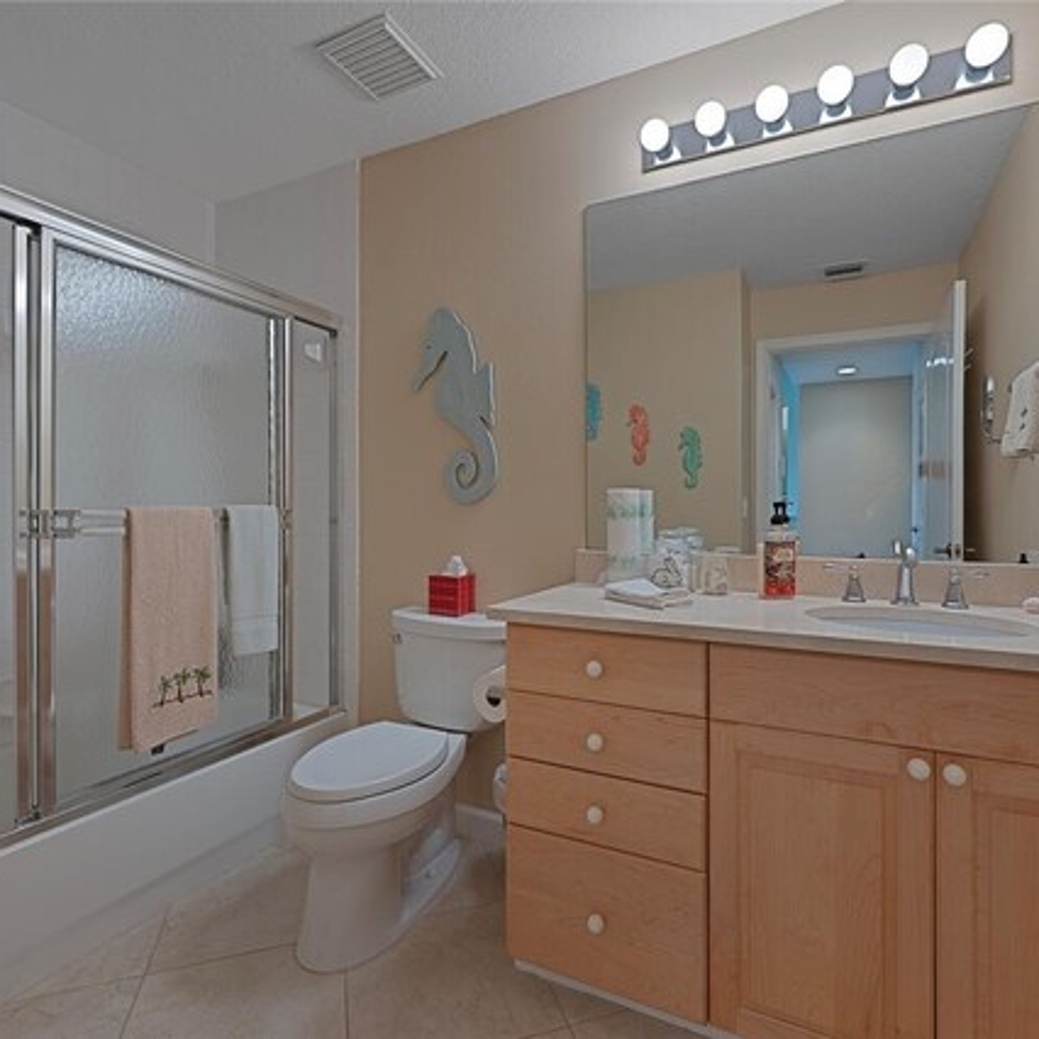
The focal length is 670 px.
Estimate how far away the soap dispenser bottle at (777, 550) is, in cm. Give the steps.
Edge pixels: (779, 500), (779, 599)
Actual size ≈ 24.0 cm
Size in pixels = 599 − 500 = 99 px
Depth = focal length × actual size / size in pixels = 670 × 24.0 / 99 = 162.4 cm
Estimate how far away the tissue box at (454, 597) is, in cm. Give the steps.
Edge pixels: (426, 594), (476, 594)
Actual size ≈ 15.7 cm
Size in pixels = 476 − 426 = 50 px
Depth = focal length × actual size / size in pixels = 670 × 15.7 / 50 = 210.4 cm
